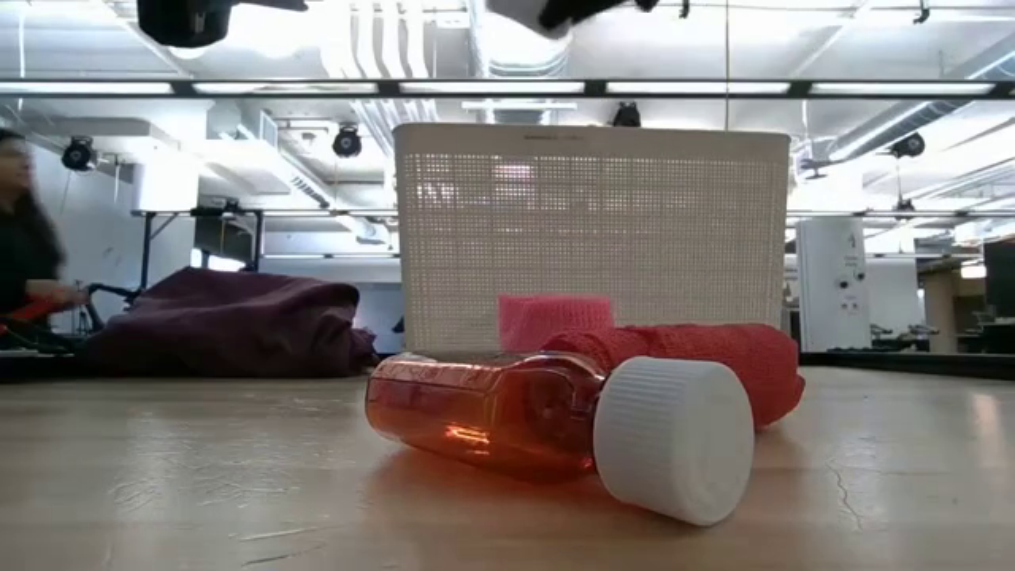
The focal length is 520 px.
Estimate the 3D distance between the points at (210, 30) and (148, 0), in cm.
5.3
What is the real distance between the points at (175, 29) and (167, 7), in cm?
1.6
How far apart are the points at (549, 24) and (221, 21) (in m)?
0.259
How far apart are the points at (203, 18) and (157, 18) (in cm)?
5.7
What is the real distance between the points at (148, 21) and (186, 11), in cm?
2.9
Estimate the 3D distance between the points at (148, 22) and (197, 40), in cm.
3.4
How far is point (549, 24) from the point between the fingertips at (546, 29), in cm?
0.9
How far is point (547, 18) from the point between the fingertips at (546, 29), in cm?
1.1
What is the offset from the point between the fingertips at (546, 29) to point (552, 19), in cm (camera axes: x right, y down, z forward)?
0.4, -0.2, -1.1
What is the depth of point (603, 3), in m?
0.395
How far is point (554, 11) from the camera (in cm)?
38.7
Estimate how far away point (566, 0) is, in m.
0.381
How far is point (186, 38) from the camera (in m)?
0.384
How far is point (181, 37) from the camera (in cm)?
38.3
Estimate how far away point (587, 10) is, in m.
0.397
